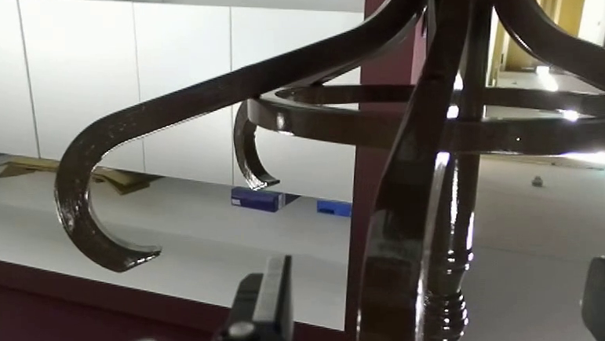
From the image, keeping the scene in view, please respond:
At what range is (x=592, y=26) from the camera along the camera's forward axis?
34.245ft

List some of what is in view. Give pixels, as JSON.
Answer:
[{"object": "ring", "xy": [514, 137]}]

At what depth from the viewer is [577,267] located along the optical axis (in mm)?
3024

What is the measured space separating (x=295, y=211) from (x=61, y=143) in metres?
1.156

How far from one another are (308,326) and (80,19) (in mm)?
1643

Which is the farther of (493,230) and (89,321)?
(493,230)

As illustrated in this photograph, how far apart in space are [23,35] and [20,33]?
0.71 inches

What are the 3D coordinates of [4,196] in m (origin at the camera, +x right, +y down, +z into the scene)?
(-1.726, 0.156, 3.226)

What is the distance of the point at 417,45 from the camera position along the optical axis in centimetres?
173.7

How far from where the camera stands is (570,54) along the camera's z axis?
12.29 inches

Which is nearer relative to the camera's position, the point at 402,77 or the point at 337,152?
the point at 402,77

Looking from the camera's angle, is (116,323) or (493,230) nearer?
(116,323)

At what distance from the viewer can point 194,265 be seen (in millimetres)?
2509

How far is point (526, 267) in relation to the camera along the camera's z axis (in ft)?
9.853

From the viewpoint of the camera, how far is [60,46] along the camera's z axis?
2514 millimetres

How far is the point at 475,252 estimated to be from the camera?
10.484 feet

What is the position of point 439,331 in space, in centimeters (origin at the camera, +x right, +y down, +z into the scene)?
(11.1, 13.0, 42.2)

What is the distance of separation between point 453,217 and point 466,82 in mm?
100
